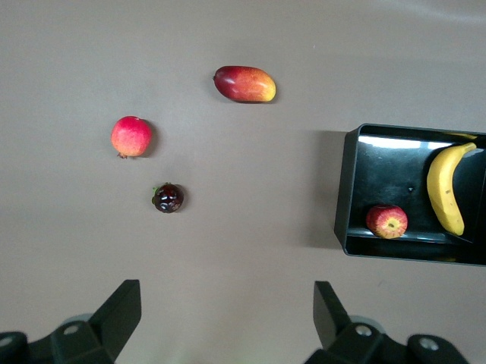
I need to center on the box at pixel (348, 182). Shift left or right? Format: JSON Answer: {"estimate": "right"}
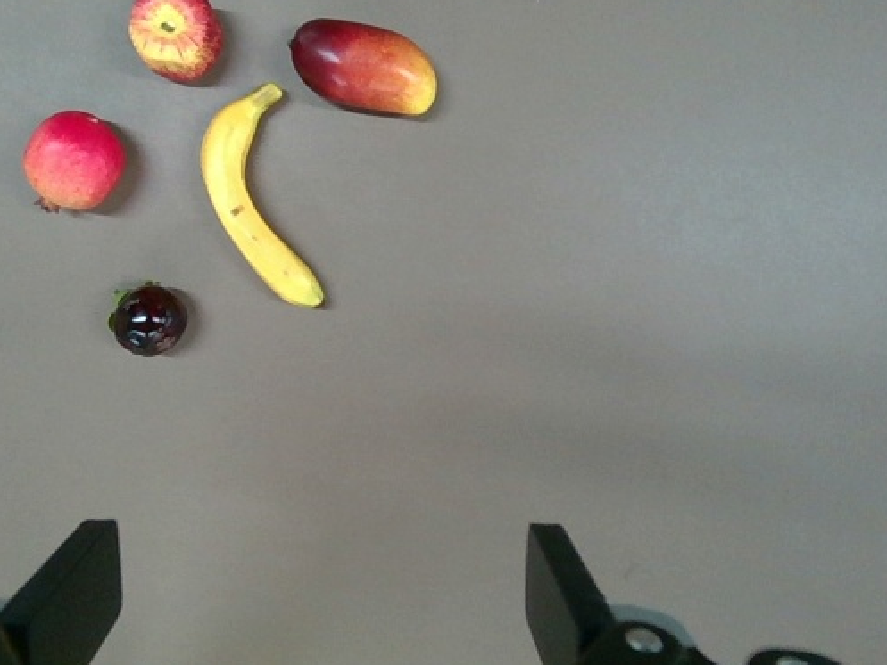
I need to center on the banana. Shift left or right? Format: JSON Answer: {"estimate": "left"}
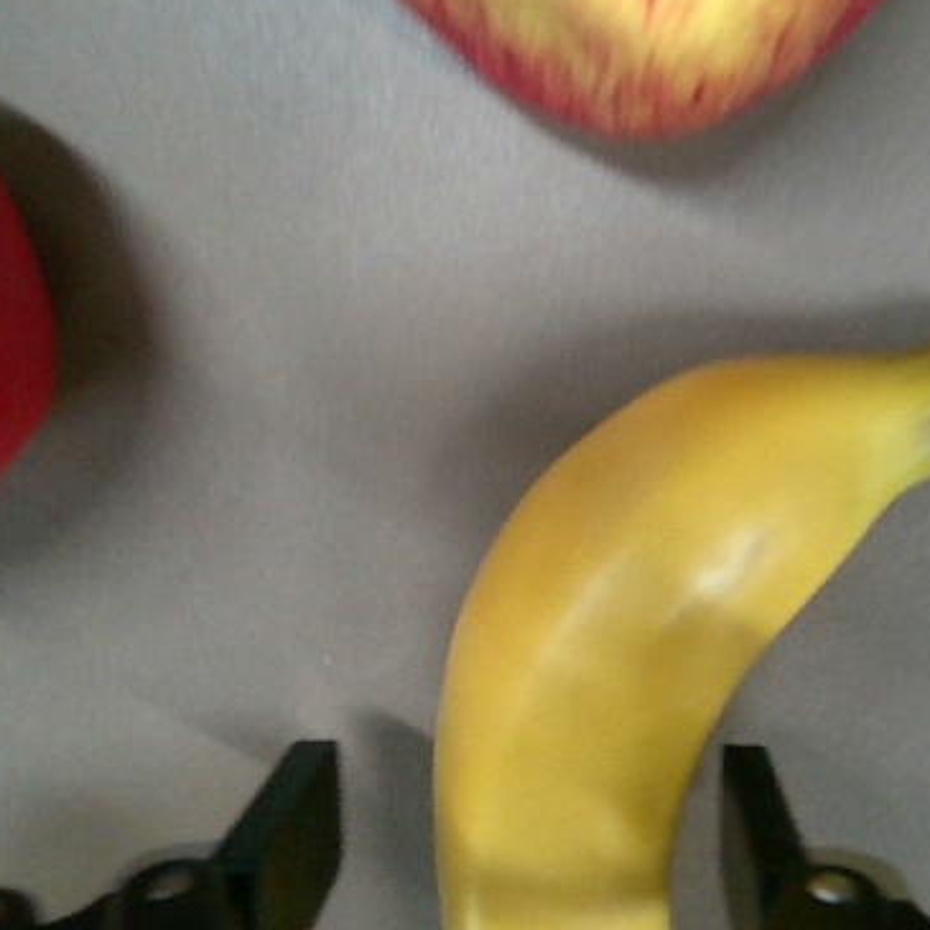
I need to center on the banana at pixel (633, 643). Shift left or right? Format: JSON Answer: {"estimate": "right"}
